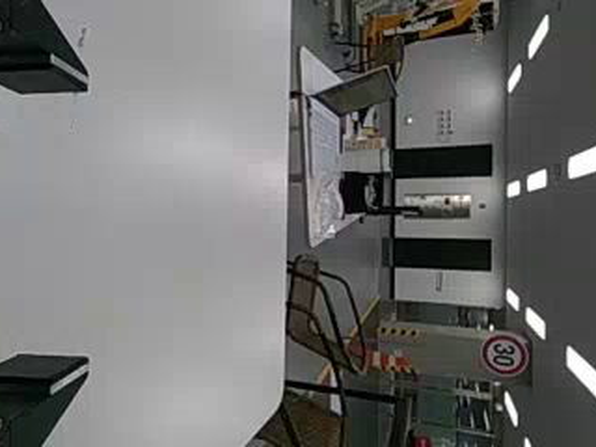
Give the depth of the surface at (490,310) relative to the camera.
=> 9.47 metres from the camera.
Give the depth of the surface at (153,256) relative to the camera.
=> 0.39 metres from the camera.
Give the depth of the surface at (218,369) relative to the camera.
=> 0.50 metres from the camera.
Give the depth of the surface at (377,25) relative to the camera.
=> 6.19 metres from the camera.
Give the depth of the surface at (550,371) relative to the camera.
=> 5.99 metres from the camera.
